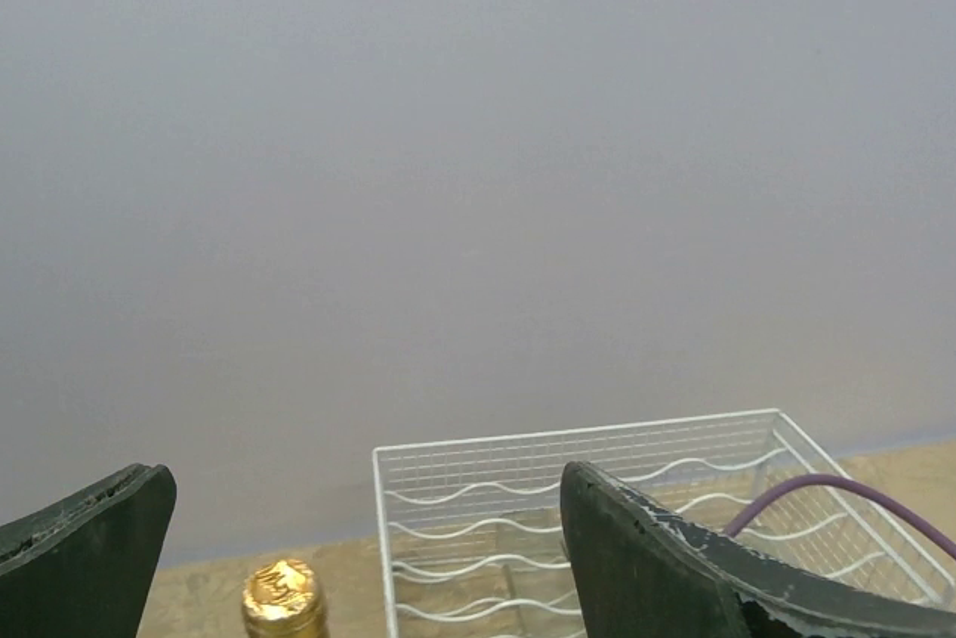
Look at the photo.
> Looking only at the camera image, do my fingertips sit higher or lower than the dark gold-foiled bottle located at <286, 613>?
higher
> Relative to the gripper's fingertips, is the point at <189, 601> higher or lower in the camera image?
lower
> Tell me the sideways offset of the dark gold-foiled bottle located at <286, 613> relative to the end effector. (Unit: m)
0.029 left
